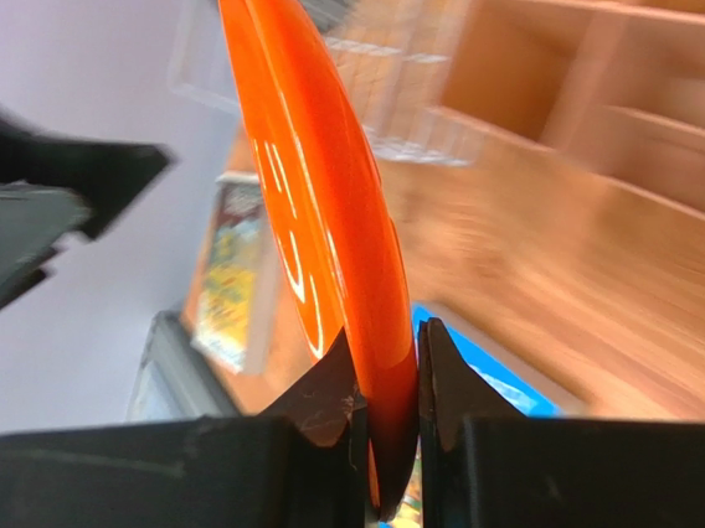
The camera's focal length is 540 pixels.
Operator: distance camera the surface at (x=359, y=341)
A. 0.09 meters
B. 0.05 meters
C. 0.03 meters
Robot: A
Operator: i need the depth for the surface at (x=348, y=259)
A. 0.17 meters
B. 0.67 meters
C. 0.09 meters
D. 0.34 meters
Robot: C
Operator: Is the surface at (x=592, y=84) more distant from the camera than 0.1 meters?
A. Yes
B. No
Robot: A
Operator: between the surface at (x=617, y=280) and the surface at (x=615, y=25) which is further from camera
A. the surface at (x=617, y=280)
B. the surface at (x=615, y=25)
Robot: A
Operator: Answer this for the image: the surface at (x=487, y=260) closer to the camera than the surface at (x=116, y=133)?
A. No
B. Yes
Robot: B
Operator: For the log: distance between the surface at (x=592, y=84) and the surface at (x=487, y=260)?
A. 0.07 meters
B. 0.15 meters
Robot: B
